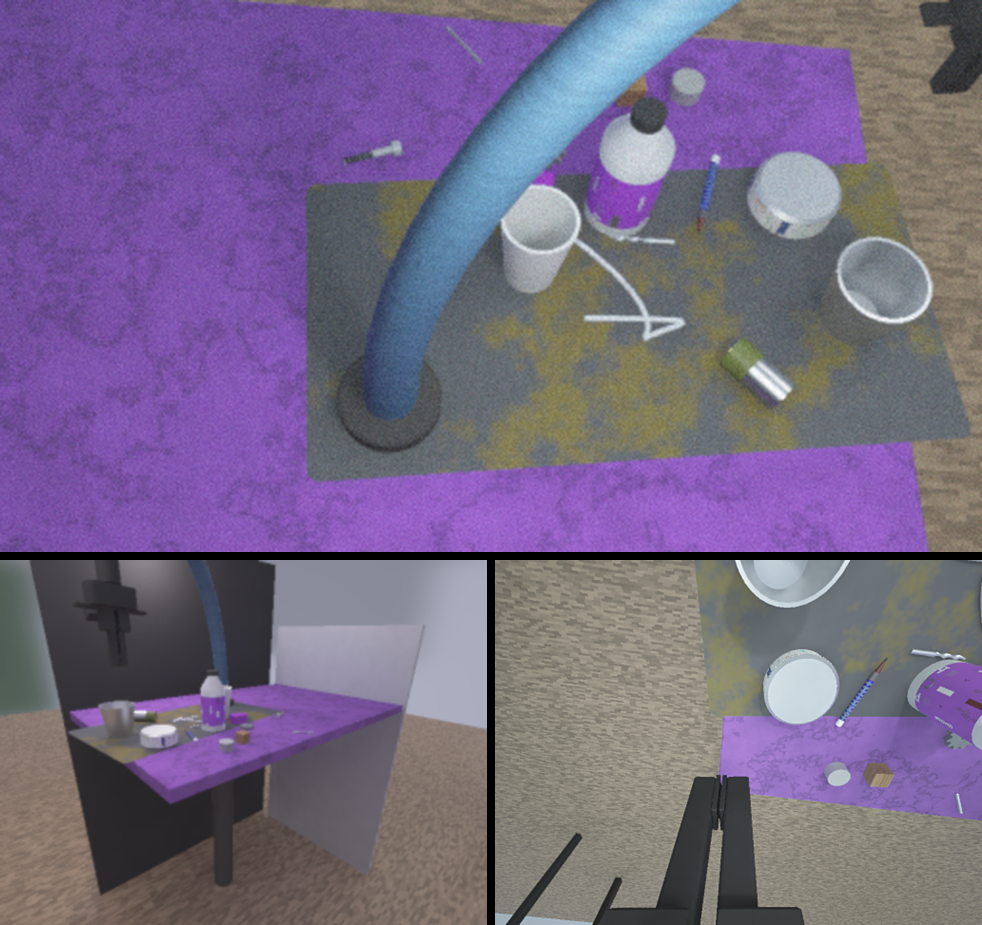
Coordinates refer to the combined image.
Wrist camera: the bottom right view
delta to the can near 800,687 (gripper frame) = 7.9 centimeters right, 2.1 centimeters up, 14.4 centimeters forward
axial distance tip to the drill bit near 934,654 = 16.4 centimeters
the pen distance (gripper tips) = 23.5 centimeters
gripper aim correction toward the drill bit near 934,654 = 23.3 centimeters right, 5.3 centimeters up
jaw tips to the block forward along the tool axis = 15.8 centimeters
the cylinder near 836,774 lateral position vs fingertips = 16.1 centimeters right
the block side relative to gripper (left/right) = Right
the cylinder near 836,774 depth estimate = 32.2 centimeters
